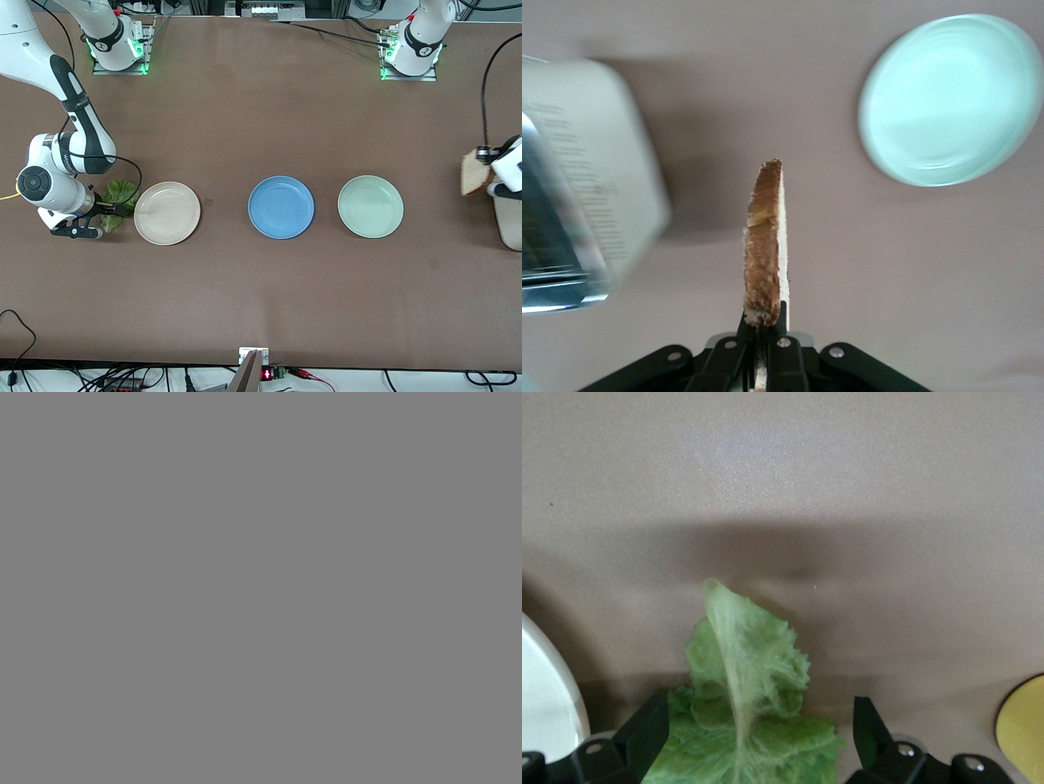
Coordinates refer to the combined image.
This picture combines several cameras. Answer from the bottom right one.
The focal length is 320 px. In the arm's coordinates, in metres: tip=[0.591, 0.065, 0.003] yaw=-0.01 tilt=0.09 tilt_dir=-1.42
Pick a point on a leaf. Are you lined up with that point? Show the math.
Leaf: at (751, 661)
Going straight down, the gripper lands at: (764, 704)
Error right in the image ≈ -0.003 m
Error up in the image ≈ 0.032 m
Image right, in the arm's axes = (cos(yaw), sin(yaw)) = (cos(-0.01), sin(-0.01)) = (1.000, -0.010)
Image up, in the arm's axes = (-sin(yaw), cos(yaw)) = (0.010, 1.000)
Move = error right × image right + error up × image up = -0.003 × (1.000, -0.010) + 0.032 × (0.010, 1.000) = (-0.003, 0.032) m
Target = tip + move = (0.591, 0.065) + (-0.003, 0.032) = (0.588, 0.097) m
Distance to move = √((-0.003)² + 0.032²) = 0.032 m
Lined up (within 0.02 m)? 0.032 ≥ 0.02, so no
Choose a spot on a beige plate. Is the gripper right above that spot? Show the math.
Beige plate: at (547, 703)
Going straight down, the gripper lands at: (764, 704)
Error right in the image ≈ -0.109 m
Error up in the image ≈ 0.004 m
Image right, in the arm's axes = (cos(yaw), sin(yaw)) = (cos(-0.01), sin(-0.01)) = (1.000, -0.010)
Image up, in the arm's axes = (-sin(yaw), cos(yaw)) = (0.010, 1.000)
Move = error right × image right + error up × image up = -0.109 × (1.000, -0.010) + 0.004 × (0.010, 1.000) = (-0.109, 0.005) m
Target = tip + move = (0.591, 0.065) + (-0.109, 0.005) = (0.482, 0.070) m
Distance to move = √((-0.109)² + 0.005²) = 0.109 m
Lined up (within 0.02 m)? 0.109 ≥ 0.02, so no
